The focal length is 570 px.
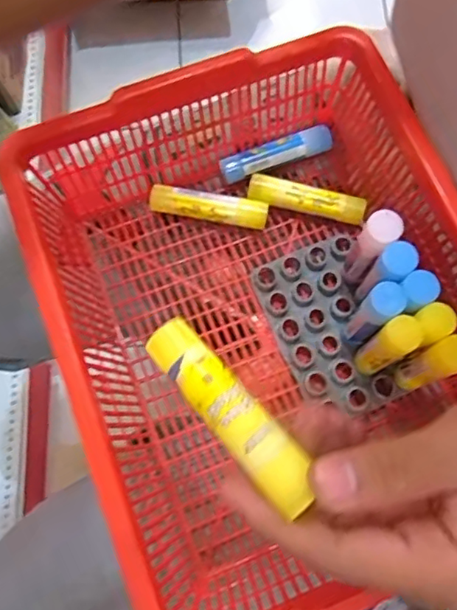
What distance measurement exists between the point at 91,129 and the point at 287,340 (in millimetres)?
177

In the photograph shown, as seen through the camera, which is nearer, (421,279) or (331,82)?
(421,279)

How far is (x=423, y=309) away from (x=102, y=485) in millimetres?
187

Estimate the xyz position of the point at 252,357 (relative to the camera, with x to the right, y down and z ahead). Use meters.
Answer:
(0.016, 0.034, 0.370)

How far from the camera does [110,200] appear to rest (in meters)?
0.395

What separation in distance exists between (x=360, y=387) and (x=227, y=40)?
3.090 ft

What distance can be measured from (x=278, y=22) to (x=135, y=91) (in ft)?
3.099

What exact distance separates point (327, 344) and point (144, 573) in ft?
0.562

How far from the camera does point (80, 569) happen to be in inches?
13.55

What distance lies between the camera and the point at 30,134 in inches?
12.65

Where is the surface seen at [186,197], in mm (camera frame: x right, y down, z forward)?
(-29, -73, 383)

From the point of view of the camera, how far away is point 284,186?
38.3 centimetres

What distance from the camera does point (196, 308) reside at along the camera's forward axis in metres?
0.380

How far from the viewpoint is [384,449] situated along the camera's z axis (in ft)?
0.614

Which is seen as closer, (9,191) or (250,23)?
(9,191)

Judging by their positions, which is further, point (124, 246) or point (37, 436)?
point (37, 436)

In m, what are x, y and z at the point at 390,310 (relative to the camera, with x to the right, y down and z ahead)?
(0.085, 0.003, 0.298)

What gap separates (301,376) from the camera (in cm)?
36.2

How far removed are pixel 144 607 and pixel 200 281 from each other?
196 millimetres

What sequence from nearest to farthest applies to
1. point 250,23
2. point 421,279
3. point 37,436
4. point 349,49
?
point 421,279 → point 349,49 → point 37,436 → point 250,23

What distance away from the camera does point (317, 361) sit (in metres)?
0.361

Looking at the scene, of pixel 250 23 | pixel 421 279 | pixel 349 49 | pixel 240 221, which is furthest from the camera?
pixel 250 23

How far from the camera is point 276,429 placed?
19.5 centimetres
